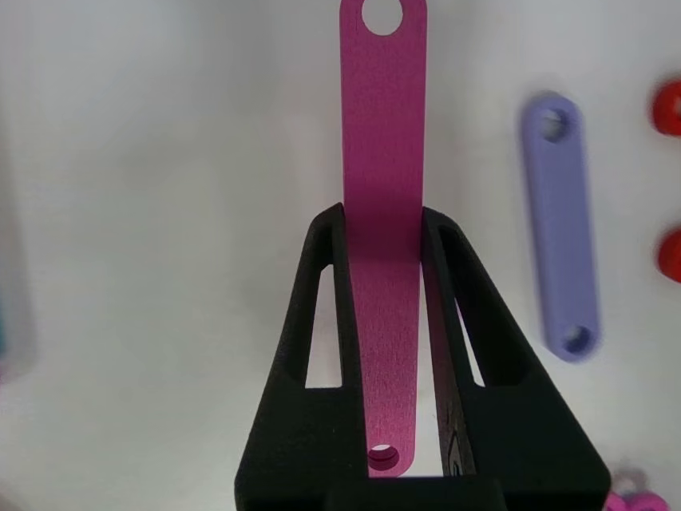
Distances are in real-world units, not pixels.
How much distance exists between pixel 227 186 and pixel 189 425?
2.94 inches

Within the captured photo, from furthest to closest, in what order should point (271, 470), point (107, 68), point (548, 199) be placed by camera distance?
point (548, 199) → point (107, 68) → point (271, 470)

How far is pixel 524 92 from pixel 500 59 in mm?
13

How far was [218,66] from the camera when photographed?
5.48 inches

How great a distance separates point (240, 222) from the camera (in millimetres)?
149

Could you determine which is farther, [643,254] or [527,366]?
[643,254]

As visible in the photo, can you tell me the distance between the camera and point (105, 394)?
0.501 feet

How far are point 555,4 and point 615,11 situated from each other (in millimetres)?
21

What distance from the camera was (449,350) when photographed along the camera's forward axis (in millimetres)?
86

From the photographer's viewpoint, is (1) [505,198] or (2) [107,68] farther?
(1) [505,198]

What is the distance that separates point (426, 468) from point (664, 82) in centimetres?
15.1

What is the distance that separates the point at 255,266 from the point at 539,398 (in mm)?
95

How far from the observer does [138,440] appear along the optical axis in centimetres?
15.8

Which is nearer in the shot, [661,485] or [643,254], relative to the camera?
[643,254]

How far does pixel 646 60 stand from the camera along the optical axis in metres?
0.160

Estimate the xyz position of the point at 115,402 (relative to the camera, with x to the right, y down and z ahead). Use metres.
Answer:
(-0.067, 0.043, 0.154)

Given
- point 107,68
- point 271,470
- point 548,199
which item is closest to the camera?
point 271,470

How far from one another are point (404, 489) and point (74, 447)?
0.131 m

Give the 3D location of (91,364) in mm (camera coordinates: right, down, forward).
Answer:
(-72, 32, 150)

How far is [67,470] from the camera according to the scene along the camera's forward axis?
15.6 cm

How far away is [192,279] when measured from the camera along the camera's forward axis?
15.0cm

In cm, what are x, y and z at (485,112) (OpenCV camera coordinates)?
(4.4, -4.3, 15.5)

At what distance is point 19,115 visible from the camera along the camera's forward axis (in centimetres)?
13.4
